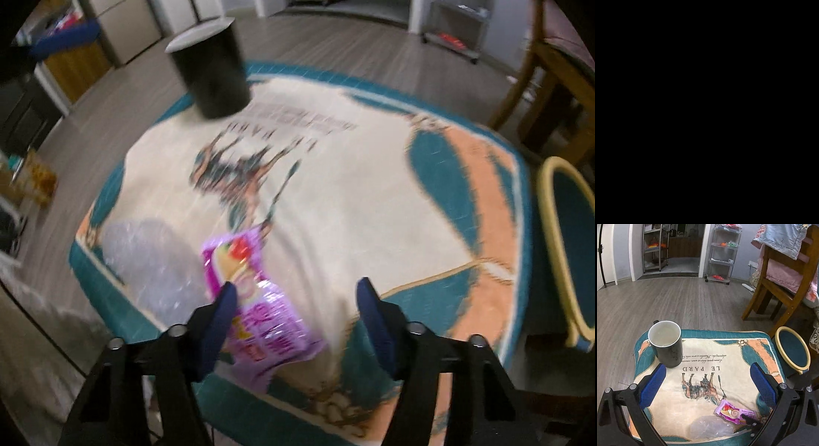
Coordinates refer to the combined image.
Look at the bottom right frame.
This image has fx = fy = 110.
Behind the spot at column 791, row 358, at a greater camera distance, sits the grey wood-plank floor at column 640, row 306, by 13 inches.
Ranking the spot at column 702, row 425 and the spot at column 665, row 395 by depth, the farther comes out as the spot at column 665, row 395.
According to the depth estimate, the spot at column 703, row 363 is 12 inches from the camera.
